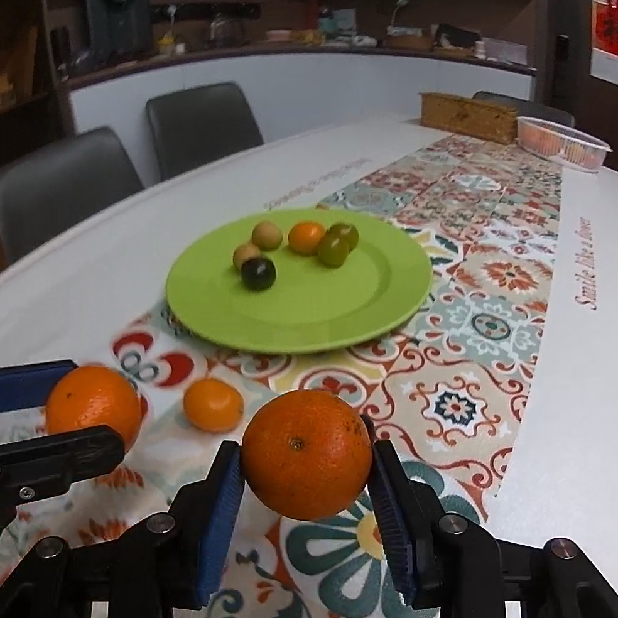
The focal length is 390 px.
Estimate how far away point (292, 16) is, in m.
1.618
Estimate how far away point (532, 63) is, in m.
1.312
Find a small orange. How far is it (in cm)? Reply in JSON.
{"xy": [213, 404], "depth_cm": 20.1}
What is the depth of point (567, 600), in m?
0.047
